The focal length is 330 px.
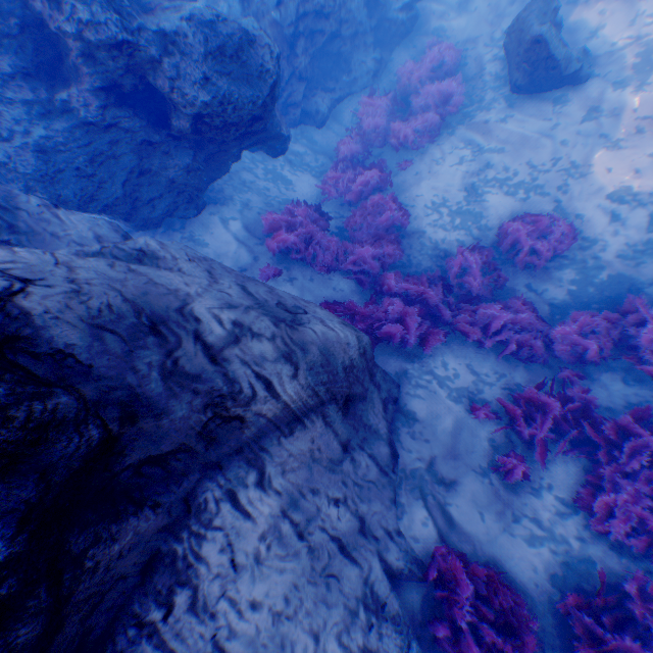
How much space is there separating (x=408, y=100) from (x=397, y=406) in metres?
9.01

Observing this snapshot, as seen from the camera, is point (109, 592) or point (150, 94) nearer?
point (109, 592)

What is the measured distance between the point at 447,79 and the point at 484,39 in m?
2.22

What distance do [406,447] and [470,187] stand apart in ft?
21.9

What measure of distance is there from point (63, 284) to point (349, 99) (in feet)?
35.9

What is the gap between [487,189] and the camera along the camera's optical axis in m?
7.96

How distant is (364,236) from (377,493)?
5.57 meters

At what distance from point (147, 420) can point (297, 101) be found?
10.4 metres

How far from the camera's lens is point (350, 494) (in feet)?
12.8

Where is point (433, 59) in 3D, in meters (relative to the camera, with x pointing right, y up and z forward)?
(3.07, 7.69, 9.41)

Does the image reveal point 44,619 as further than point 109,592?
No

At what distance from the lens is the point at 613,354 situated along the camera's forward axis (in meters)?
5.79

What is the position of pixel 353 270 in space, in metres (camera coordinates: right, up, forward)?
(0.60, 1.23, 7.23)

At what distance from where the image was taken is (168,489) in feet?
9.09

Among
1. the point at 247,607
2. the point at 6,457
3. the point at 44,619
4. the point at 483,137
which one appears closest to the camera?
the point at 6,457

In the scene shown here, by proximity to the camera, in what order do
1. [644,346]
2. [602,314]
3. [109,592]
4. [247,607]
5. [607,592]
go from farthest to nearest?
[602,314] > [644,346] > [607,592] > [247,607] > [109,592]

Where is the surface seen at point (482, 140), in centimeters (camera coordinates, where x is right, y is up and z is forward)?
(404, 483, 848)

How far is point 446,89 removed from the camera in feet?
29.0

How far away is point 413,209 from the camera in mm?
8336

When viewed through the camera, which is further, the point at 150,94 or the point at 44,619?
the point at 150,94

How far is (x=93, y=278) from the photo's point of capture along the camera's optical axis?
2703 mm

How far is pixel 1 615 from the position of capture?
1718 mm

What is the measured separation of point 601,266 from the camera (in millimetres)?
6590
